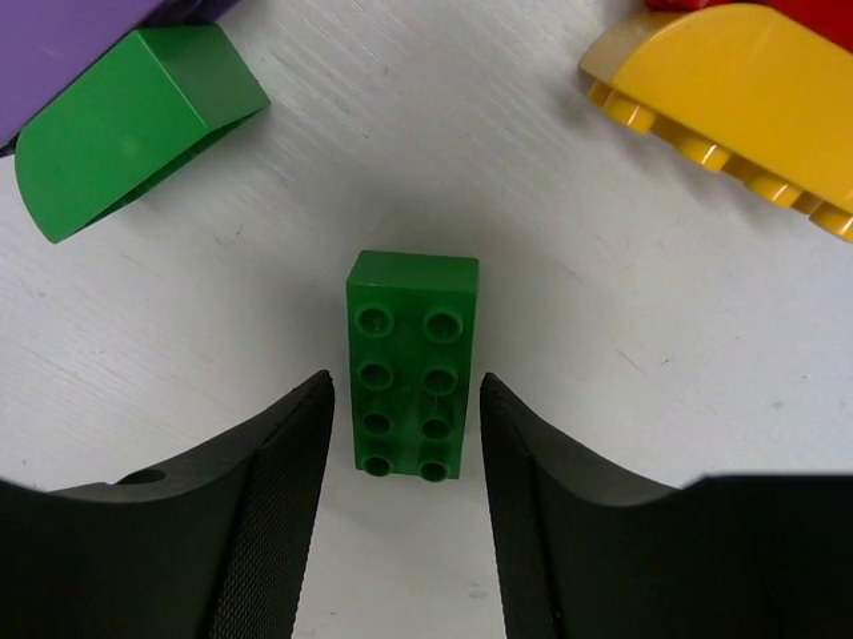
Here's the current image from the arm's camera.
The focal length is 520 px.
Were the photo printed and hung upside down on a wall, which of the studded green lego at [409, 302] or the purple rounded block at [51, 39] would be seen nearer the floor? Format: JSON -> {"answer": "the purple rounded block"}
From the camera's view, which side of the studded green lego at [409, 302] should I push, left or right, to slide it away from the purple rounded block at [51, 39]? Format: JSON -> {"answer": "left"}
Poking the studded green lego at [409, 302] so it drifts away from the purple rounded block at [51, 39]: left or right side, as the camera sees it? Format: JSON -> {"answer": "left"}
